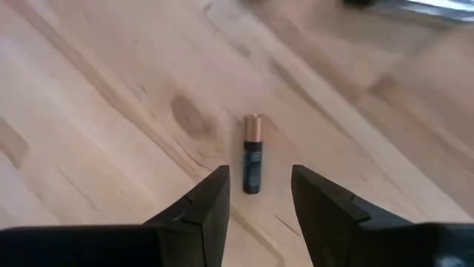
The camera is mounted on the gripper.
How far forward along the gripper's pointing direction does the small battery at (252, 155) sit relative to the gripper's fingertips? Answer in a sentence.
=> Ignoring sideways offset, the small battery at (252, 155) is ahead of the fingertips along the gripper's axis by 23mm.
